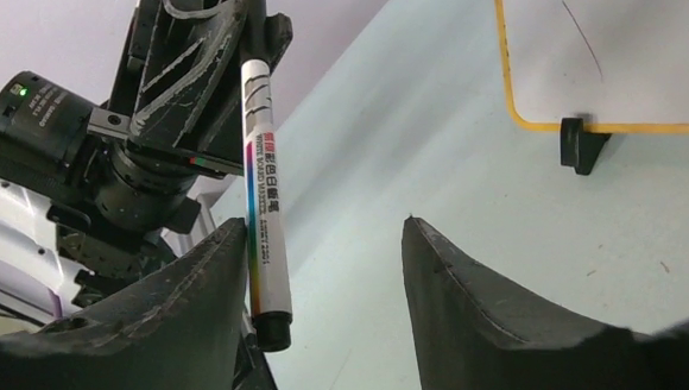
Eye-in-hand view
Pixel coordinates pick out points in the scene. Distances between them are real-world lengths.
Next, the distance between pixel <219, 312> and pixel <201, 88>.
Answer: Approx. 12.5 centimetres
What's the depth to pixel <219, 312>?
Answer: Approx. 10.6 centimetres
Estimate the distance from the camera to pixel <531, 115>.
Answer: Approx. 36.0 centimetres
Give me the range from the camera to pixel <330, 151>.
Answer: Approx. 60.6 centimetres
ok so pixel <510, 27> and pixel <560, 297>, which one is further away from the camera in this shot
Answer: Pixel <510, 27>
Pixel <223, 25>: less than 10 centimetres from camera?
Answer: No
What is the depth value of pixel <201, 88>?
Answer: Approx. 20.6 centimetres
